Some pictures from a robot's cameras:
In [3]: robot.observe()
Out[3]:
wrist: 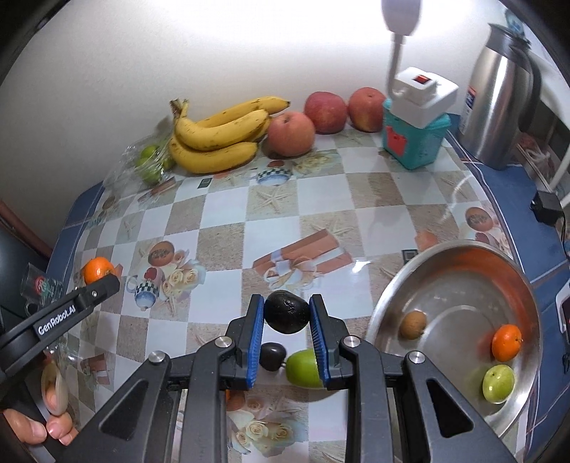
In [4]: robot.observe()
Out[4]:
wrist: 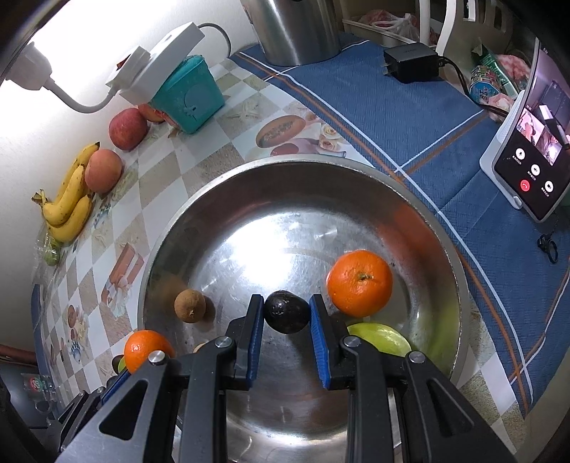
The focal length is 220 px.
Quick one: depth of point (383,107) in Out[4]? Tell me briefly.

It's about 0.178 meters away.

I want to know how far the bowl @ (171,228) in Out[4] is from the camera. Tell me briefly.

Estimated at 0.158 meters.

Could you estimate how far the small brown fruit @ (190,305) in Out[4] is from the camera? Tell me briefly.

Looks like 0.147 meters.

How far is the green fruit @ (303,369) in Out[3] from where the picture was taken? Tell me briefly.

About 0.152 meters.

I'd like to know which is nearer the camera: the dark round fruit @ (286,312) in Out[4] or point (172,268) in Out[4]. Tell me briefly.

The dark round fruit @ (286,312) in Out[4] is closest.

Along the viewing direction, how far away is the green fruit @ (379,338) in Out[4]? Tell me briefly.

Around 0.101 meters.

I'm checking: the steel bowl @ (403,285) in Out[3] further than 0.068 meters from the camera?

Yes

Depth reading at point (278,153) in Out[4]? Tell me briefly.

I'd say 0.188 meters.

